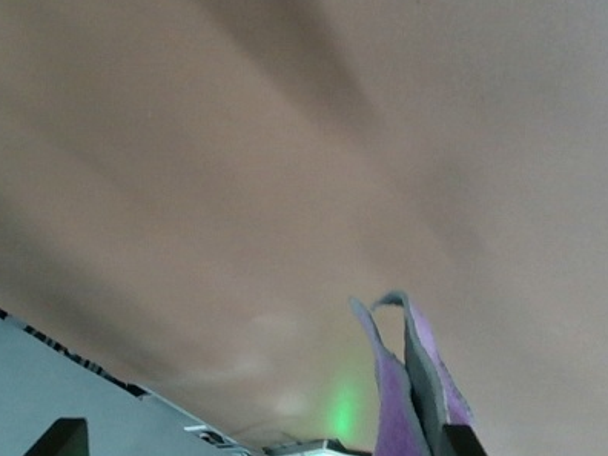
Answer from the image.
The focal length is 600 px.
> Given point (399,89) and point (56,91), return the one farther from the camera.
Probably point (56,91).
> Which is the far one, point (479,172) or point (71,409)?
Point (71,409) is further away.
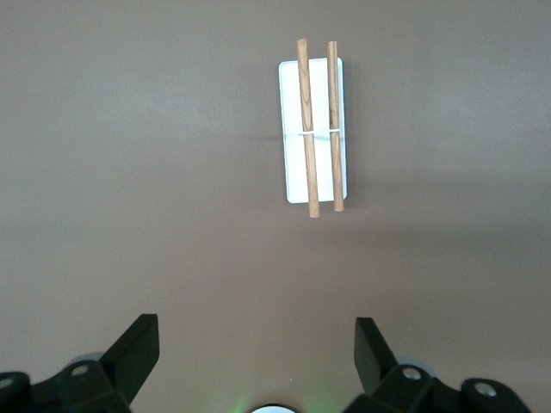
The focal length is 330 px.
> Given point (44,383) and point (33,310), return the one farther from the camera.
Probably point (33,310).
